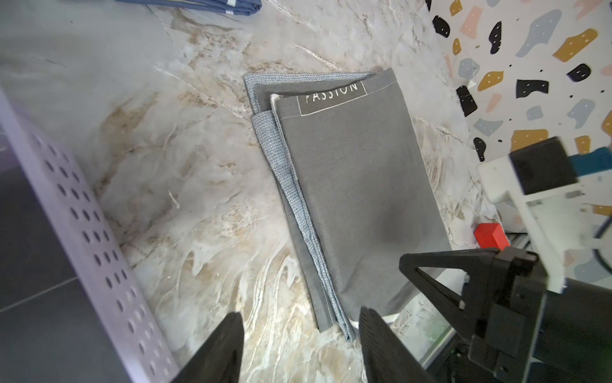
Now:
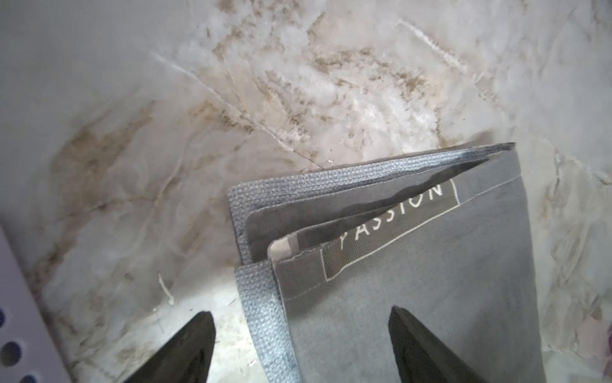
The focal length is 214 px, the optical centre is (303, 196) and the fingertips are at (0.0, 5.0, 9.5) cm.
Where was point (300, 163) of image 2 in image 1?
[247, 124]
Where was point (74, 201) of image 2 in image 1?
[114, 148]
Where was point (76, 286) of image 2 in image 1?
[119, 197]
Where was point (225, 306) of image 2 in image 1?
[212, 209]
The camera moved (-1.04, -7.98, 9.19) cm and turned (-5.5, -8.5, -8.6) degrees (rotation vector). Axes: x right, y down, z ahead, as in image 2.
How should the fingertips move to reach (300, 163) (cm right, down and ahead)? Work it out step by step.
Same point in image 1: (247, 124)
Lens distortion: small, but non-square pixels can throw off triangulation
Estimated depth ≈ 13.4 cm
Right of the camera ≈ -0.2 cm
Down from the camera ≈ -1.9 cm
From the fingertips = (right, down, depth) - fingertips = (-0.2, -1.9, 13.4) - (0.0, 5.0, 9.5) = (-0.2, -6.9, 3.9) cm
Is that point where the fingertips would close? no
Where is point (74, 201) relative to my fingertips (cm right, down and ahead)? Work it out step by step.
Same point in image 1: (114, 148)
Lens distortion: small
With the camera's turn undone = (114, 148) rotated by (5.5, 8.5, 8.6) degrees = (169, 109)
Shift in x = 169 - 74 = 95 px
Pixels from centre = 169 - 303 = -134 px
Depth = (focal length * move right - pixels from centre * move ahead) / shift = (214 * (-1.04) - (-134) * 9.19) / 95 = (-222.56 - (-1231.46)) / 95 = 1008.9 / 95 = 10.6 cm
Right of the camera = (x - centre x) * depth / focal length = (74 - 303) * 10.6 / 214 = -11.3 cm
Down from the camera = (y - centre y) * depth / focal length = (201 - 196) * 10.6 / 214 = 0.2 cm
From the fingertips = (right, down, depth) - fingertips = (-11.3, 0.2, 10.6) - (0.0, 5.0, 9.5) = (-11.3, -4.8, 1.1) cm
Is that point where the fingertips would close? no
